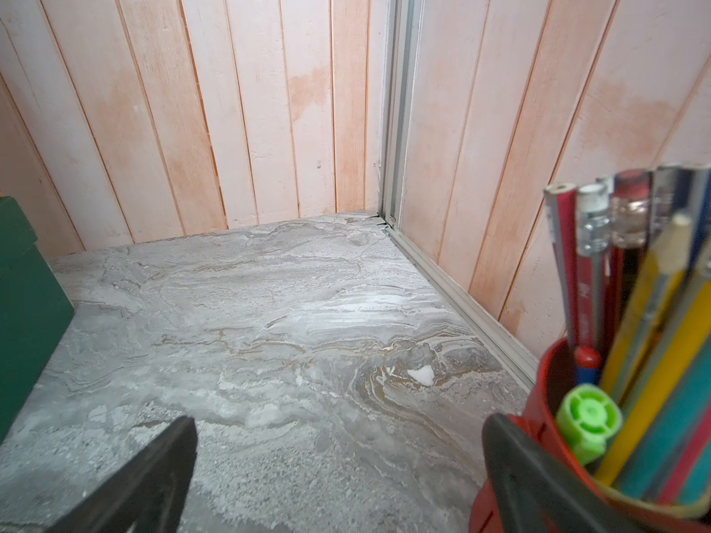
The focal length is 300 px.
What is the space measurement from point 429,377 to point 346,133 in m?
0.370

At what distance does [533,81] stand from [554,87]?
0.024m

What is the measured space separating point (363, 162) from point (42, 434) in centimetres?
47.3

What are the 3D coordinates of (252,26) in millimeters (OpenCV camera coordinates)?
(-133, -288, 374)

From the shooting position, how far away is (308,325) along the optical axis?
0.971 ft

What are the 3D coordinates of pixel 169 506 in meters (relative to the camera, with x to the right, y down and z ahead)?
(-0.051, 0.062, 0.080)

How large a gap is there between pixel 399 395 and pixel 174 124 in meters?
0.425

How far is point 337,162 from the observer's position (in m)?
0.491

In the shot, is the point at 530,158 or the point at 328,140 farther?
the point at 328,140

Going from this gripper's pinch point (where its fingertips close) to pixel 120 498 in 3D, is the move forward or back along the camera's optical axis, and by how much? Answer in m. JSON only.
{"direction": "back", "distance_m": 0.033}

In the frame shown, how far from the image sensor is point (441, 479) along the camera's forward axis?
190 mm

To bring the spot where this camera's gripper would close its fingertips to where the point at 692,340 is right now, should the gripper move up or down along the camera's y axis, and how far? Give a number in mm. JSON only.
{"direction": "up", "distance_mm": 32}

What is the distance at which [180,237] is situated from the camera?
1.421 ft

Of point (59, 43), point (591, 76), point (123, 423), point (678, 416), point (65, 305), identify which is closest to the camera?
point (678, 416)

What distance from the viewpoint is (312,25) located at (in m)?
0.392

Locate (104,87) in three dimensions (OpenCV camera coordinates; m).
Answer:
(-0.315, -0.209, 0.356)

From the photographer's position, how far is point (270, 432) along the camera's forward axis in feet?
0.690

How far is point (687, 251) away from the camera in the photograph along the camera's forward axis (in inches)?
2.97

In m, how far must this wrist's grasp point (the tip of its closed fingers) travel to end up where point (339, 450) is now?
0.126

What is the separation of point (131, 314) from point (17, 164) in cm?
26.2

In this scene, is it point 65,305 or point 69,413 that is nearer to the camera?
point 69,413

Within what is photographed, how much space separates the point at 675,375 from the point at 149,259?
1.555 ft

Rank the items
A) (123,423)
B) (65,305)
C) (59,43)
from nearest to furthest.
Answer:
(123,423)
(65,305)
(59,43)

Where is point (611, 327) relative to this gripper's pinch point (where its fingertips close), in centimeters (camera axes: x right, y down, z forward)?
(8.5, -3.1, 0.3)

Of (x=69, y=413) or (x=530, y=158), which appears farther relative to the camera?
(x=530, y=158)

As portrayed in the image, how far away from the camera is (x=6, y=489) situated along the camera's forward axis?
0.177 m

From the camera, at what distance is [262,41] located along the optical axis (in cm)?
38.5
